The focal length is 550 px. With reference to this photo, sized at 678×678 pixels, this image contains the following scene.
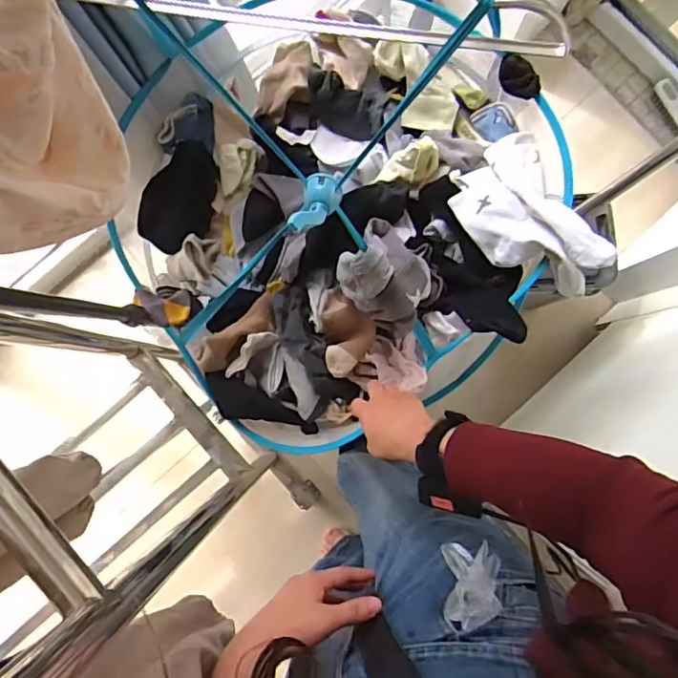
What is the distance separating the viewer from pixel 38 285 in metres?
1.343

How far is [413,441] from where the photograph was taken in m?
0.522

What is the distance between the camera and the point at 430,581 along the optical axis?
19.38 inches

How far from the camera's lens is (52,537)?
0.391 meters

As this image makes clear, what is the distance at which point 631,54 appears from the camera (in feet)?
4.613

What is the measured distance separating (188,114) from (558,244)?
56.5 cm

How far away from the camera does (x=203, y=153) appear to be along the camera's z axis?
82.5 centimetres

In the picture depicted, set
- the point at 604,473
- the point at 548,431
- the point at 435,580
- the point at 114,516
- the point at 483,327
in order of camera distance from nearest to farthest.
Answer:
the point at 604,473
the point at 435,580
the point at 483,327
the point at 548,431
the point at 114,516

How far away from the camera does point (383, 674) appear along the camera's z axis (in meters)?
0.406

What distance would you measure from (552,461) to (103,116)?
36.0cm

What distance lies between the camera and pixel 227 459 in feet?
3.123

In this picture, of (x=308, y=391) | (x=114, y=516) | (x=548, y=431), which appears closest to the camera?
(x=308, y=391)

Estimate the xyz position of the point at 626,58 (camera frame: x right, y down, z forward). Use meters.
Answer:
(0.746, -0.726, 1.413)

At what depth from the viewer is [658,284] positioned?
3.815 feet

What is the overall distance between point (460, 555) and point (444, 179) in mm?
477

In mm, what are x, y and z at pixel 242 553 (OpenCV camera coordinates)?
(-241, 533, 1357)

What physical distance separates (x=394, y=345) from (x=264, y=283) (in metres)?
0.211

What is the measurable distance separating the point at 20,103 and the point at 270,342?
21.95 inches

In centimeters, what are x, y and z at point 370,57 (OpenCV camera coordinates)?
(4.3, -38.2, 74.1)

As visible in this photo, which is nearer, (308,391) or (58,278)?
(308,391)

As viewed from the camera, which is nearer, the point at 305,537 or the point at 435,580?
the point at 435,580

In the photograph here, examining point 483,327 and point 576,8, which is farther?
point 576,8

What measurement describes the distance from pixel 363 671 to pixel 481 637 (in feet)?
0.330
